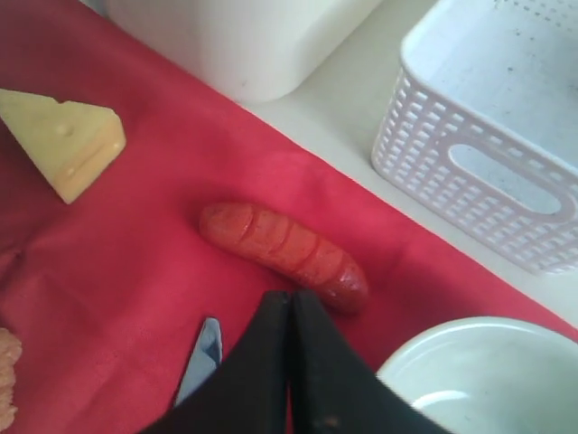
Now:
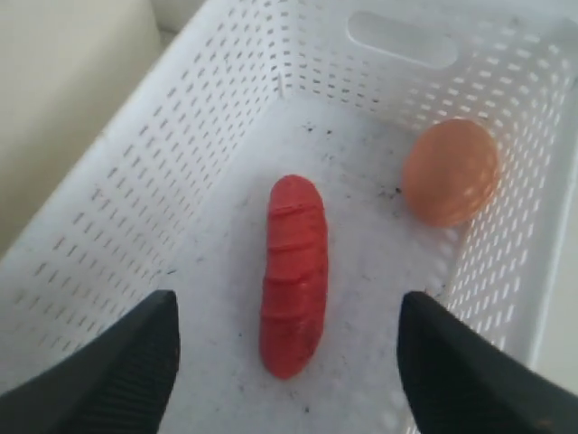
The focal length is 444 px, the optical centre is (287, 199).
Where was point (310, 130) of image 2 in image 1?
[518, 34]
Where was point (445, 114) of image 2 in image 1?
out of view
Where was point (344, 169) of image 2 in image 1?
[543, 64]
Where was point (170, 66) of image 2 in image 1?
out of view
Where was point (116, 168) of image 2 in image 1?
out of view
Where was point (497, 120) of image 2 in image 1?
out of view
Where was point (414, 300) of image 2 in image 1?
on the gripper
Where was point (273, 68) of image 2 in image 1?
out of view
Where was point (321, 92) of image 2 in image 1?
[529, 7]
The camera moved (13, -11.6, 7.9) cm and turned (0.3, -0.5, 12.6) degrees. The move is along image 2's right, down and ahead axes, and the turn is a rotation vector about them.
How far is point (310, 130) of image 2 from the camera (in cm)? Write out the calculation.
In image 1: (518, 34)
Lens distortion: small
With the camera's turn undone = (518, 34) rotated by (-0.3, 0.5, -12.6) degrees = (481, -11)
Parallax in x = 481 - 310 = 171 px
Pixels from centre = 481 - 287 = 194 px
Depth = (focal length * move right - pixels from centre * move ahead) / parallax = (444 * 13 - 194 * 7.9) / 171 = (5772 - 1532.6) / 171 = 4239.4 / 171 = 24.8 cm
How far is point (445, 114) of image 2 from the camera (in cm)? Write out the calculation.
In image 1: out of view, so can't triangulate
Estimated depth ≈ 22.9 cm
